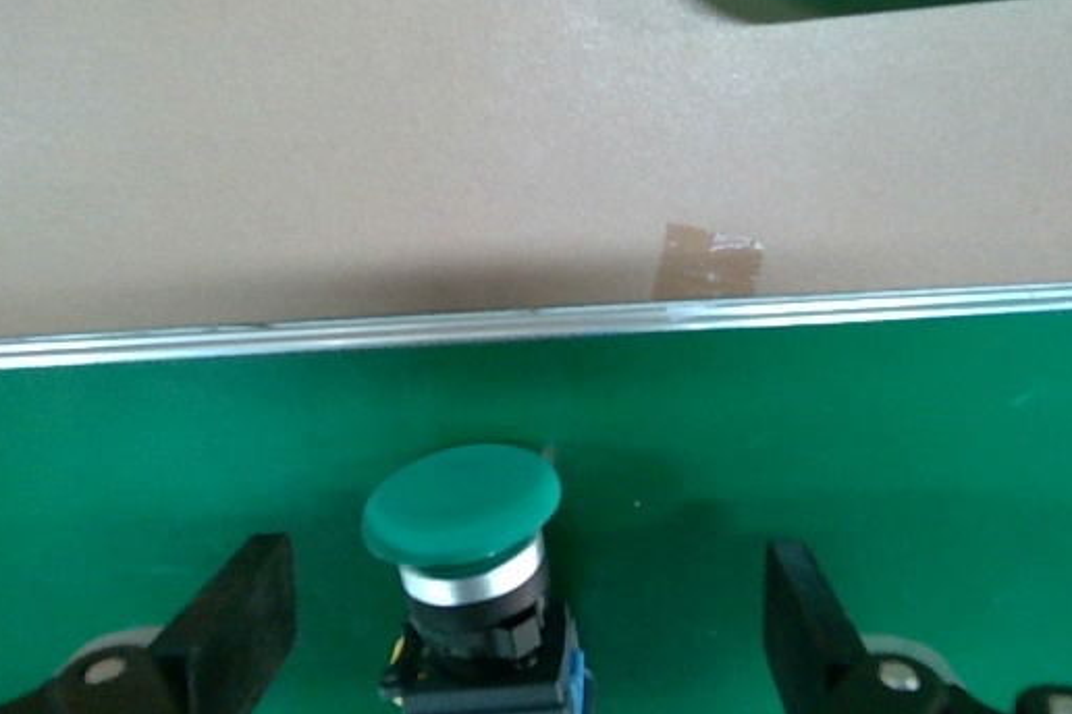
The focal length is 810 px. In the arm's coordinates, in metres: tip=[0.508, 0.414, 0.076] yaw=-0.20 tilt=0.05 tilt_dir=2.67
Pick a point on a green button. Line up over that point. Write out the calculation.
Green button: at (466, 575)
Spot straight below the gripper: (536, 561)
Offset right in the picture ≈ -0.012 m
Offset up in the picture ≈ 0.003 m
Picture right, in the arm's axes = (cos(yaw), sin(yaw)) = (cos(-0.20), sin(-0.20)) = (0.980, -0.199)
Picture up, in the arm's axes = (-sin(yaw), cos(yaw)) = (0.199, 0.980)
Move = offset right × picture right + offset up × picture up = -0.012 × (0.980, -0.199) + 0.003 × (0.199, 0.980) = (-0.011, 0.005) m
Target = tip + move = (0.508, 0.414) + (-0.011, 0.005) = (0.497, 0.419) m
Distance to move = √((-0.011)² + 0.005²) = 0.012 m
Lined up before moving (within 0.02 m)? 0.012 < 0.02, so yes
